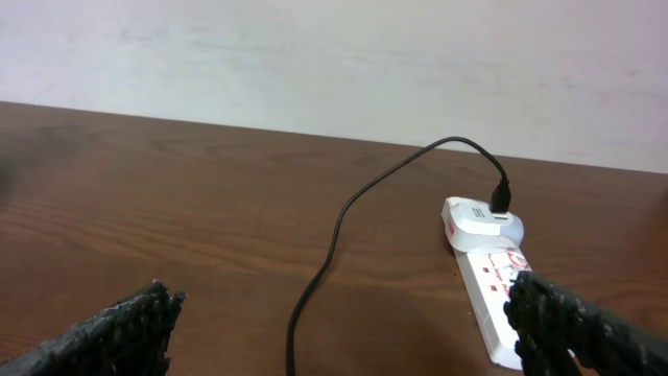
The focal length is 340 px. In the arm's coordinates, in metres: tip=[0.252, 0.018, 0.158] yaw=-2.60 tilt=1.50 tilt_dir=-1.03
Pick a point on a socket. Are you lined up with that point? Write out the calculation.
Socket: pixel (485, 287)
Going straight down, the gripper lands: below the image
Error right in the image ~ 0.144 m
Error up in the image ~ 0.152 m
Image right, in the arm's axes = (cos(yaw), sin(yaw)) = (cos(-2.60), sin(-2.60)) = (-0.857, -0.516)
Image up, in the arm's axes = (-sin(yaw), cos(yaw)) = (0.516, -0.857)
Move = error right * image right + error up * image up = 0.144 * (-0.857, -0.516) + 0.152 * (0.516, -0.857) = (-0.045, -0.205) m
Target = tip + move = (0.252, 0.018) + (-0.045, -0.205) = (0.207, -0.187) m
Distance to move = sqrt((-0.045)**2 + (-0.205)**2) = 0.210 m
Lined up (within 0.02 m)? 0.210 >= 0.02, so no
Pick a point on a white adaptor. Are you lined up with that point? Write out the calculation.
White adaptor: pixel (475, 219)
Going straight down, the gripper lands: below the image
Error right in the image ~ 0.146 m
Error up in the image ~ 0.208 m
Image right, in the arm's axes = (cos(yaw), sin(yaw)) = (cos(-2.60), sin(-2.60)) = (-0.857, -0.516)
Image up, in the arm's axes = (-sin(yaw), cos(yaw)) = (0.516, -0.857)
Move = error right * image right + error up * image up = 0.146 * (-0.857, -0.516) + 0.208 * (0.516, -0.857) = (-0.018, -0.254) m
Target = tip + move = (0.252, 0.018) + (-0.018, -0.254) = (0.234, -0.236) m
Distance to move = sqrt((-0.018)**2 + (-0.254)**2) = 0.255 m
Lined up (within 0.02 m)? 0.255 >= 0.02, so no
